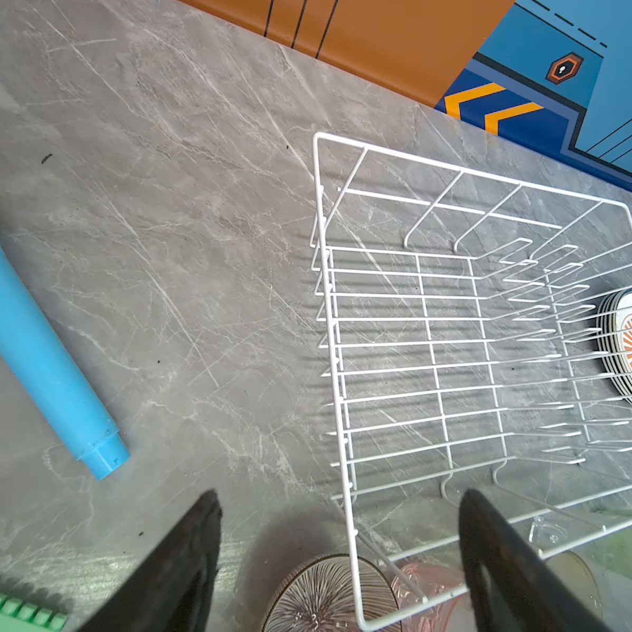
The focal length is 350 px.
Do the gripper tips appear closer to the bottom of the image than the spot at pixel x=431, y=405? yes
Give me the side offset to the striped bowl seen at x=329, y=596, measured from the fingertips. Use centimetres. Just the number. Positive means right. -0.8
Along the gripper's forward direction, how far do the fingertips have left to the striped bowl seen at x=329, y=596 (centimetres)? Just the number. 11.1
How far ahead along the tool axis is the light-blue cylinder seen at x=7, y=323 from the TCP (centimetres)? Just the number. 15.6
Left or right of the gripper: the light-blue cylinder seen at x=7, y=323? left
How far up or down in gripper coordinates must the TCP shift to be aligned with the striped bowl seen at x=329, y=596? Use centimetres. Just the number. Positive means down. 26.2
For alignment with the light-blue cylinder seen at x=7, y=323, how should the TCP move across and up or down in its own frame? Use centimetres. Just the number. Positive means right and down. -22.7, 2.9
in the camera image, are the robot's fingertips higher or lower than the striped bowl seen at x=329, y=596 higher
